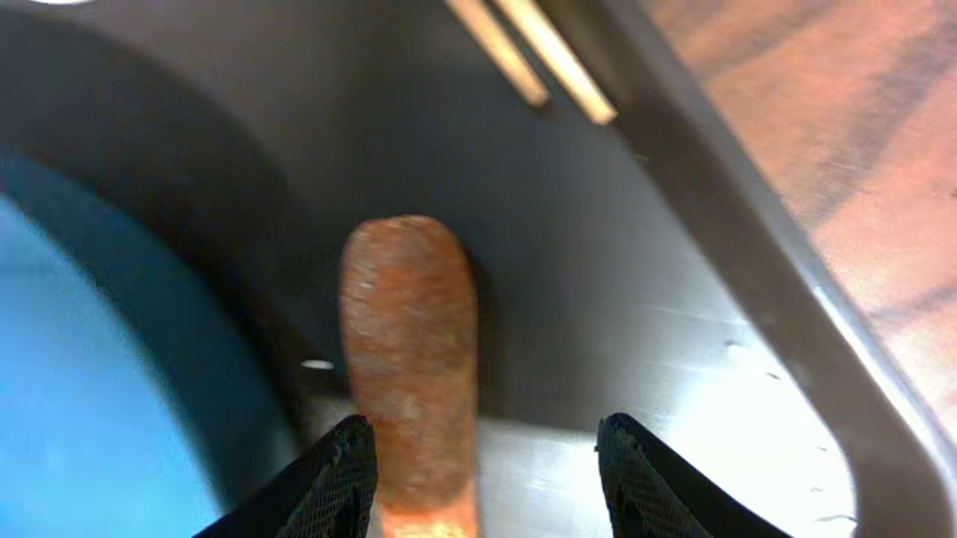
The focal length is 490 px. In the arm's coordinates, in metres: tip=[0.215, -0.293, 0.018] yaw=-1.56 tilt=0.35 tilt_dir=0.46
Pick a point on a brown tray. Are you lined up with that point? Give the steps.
Brown tray: at (643, 301)
Going straight down, the gripper lands at: (493, 394)
Gap right in the image ≈ 0.033 m
Gap up in the image ≈ 0.025 m
Image right, in the arm's axes = (cos(yaw), sin(yaw)) = (cos(-1.56), sin(-1.56)) = (0.011, -1.000)
Image up, in the arm's axes = (-sin(yaw), cos(yaw)) = (1.000, 0.011)
Move = gap right × image right + gap up × image up = 0.033 × (0.011, -1.000) + 0.025 × (1.000, 0.011) = (0.025, -0.033) m
Target = tip + move = (0.215, -0.293) + (0.025, -0.033) = (0.240, -0.326) m
Distance to move = √(0.025² + (-0.033)²) = 0.041 m
Lined up (within 0.02 m)? 0.041 ≥ 0.02, so no
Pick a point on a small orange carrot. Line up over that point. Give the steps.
Small orange carrot: at (408, 344)
Going straight down, the gripper lands at: (493, 394)
Gap right in the image ≈ -0.013 m
Gap up in the image ≈ 0.019 m
Image right, in the arm's axes = (cos(yaw), sin(yaw)) = (cos(-1.56), sin(-1.56)) = (0.011, -1.000)
Image up, in the arm's axes = (-sin(yaw), cos(yaw)) = (1.000, 0.011)
Move = gap right × image right + gap up × image up = -0.013 × (0.011, -1.000) + 0.019 × (1.000, 0.011) = (0.019, 0.013) m
Target = tip + move = (0.215, -0.293) + (0.019, 0.013) = (0.234, -0.280) m
Distance to move = √(0.019² + 0.013²) = 0.023 m
Lined up to begin with (within 0.02 m)? 0.023 ≥ 0.02, so no
